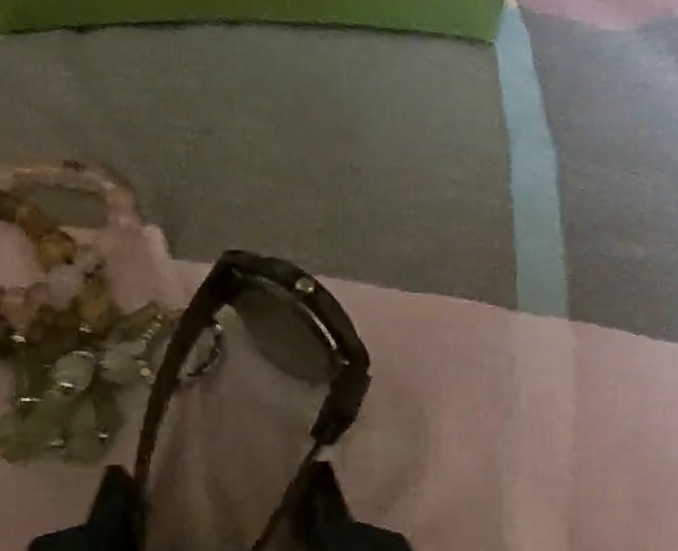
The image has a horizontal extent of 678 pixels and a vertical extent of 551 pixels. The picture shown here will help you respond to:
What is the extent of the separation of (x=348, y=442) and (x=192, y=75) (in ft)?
0.434

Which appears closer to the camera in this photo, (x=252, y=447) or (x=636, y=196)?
(x=252, y=447)

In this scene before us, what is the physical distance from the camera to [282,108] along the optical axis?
7.53 inches

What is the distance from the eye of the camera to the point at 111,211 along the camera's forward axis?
162 mm

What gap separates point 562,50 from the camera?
0.228m

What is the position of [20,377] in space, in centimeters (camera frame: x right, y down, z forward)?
(-7.6, 2.4, 13.2)

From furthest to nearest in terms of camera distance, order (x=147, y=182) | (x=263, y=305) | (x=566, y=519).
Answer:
(x=147, y=182) > (x=263, y=305) > (x=566, y=519)

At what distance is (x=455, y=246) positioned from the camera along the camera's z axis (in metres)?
0.167

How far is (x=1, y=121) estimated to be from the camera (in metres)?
0.181

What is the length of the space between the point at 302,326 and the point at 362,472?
0.125 feet

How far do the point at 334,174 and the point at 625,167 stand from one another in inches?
3.99

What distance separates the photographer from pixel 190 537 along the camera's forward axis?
118 mm

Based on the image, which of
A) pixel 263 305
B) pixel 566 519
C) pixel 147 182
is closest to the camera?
pixel 566 519

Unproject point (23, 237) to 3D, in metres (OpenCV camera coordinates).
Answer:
(-0.086, -0.012, 0.155)

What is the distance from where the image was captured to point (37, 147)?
0.176m

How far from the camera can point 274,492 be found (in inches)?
4.95

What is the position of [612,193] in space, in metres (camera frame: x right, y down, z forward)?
(0.089, -0.027, 0.186)

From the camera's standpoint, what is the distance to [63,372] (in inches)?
5.26

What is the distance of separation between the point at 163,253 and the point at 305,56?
0.094 metres

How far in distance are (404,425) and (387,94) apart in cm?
11.2

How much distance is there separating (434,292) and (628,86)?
0.136 m

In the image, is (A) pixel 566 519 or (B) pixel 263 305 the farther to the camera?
(B) pixel 263 305

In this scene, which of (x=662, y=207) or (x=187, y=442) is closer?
(x=187, y=442)
